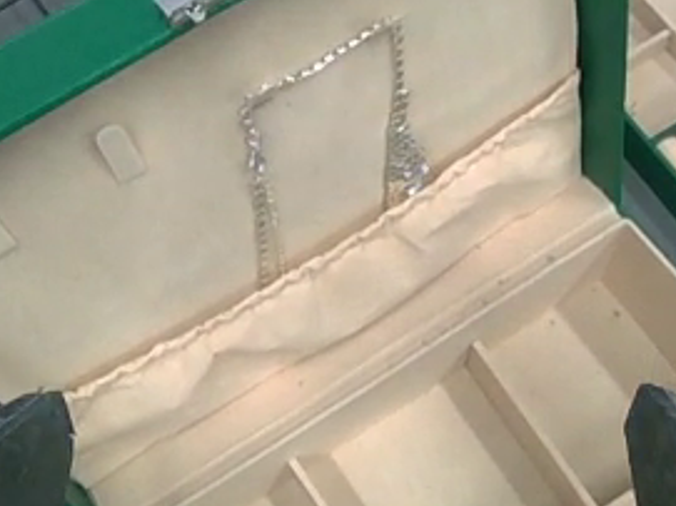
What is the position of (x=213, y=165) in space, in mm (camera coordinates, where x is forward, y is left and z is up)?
(285, 36, 25)

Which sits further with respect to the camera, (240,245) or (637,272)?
(637,272)

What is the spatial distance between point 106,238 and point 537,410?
0.652ft

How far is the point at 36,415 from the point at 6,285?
0.141 meters

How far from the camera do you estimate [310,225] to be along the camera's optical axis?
323 millimetres

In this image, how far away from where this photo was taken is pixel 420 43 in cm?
29.7

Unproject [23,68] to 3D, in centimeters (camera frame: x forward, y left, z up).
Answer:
(22.4, 7.2, 4.2)

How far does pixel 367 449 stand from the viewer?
39.4cm

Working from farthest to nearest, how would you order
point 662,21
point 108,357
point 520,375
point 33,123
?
point 662,21 → point 520,375 → point 108,357 → point 33,123

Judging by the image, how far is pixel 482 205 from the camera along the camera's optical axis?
0.353 m

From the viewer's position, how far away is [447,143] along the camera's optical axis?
332mm

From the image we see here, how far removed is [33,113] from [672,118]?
12.52 inches

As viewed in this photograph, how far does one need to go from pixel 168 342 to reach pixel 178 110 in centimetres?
8.5

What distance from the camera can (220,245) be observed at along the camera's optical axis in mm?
307

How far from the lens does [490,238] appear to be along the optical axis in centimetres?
37.3

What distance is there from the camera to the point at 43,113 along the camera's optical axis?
0.721 ft

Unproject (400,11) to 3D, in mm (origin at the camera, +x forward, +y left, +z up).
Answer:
(284, -18, 70)

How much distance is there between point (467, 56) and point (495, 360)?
147 millimetres

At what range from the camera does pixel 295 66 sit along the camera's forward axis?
0.913 ft

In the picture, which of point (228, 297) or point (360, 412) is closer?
point (228, 297)

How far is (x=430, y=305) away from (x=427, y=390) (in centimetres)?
5.1

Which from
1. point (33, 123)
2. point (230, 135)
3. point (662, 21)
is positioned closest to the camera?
point (33, 123)
